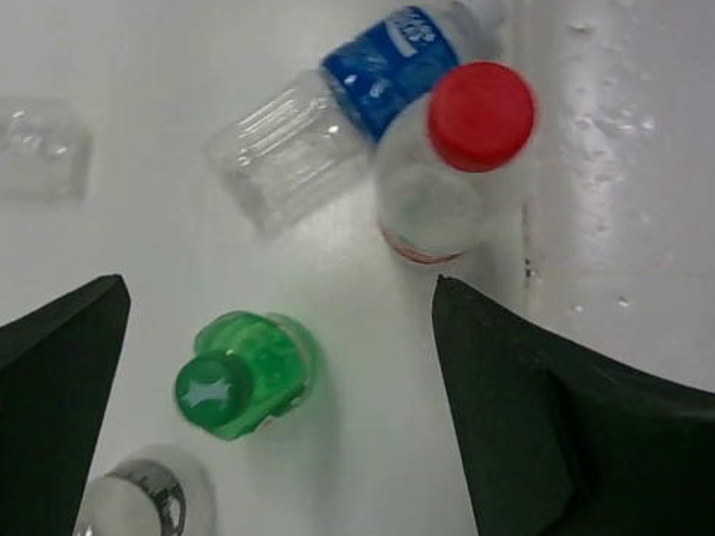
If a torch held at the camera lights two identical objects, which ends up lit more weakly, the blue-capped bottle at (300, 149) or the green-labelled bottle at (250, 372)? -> The blue-capped bottle.
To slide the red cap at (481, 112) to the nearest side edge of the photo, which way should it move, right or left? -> Right.
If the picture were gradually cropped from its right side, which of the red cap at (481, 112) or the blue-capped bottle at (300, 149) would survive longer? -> The blue-capped bottle.
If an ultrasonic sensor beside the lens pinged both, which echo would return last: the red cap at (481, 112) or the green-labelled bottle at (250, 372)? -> The green-labelled bottle.
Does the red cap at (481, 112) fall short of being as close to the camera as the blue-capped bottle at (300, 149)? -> No.
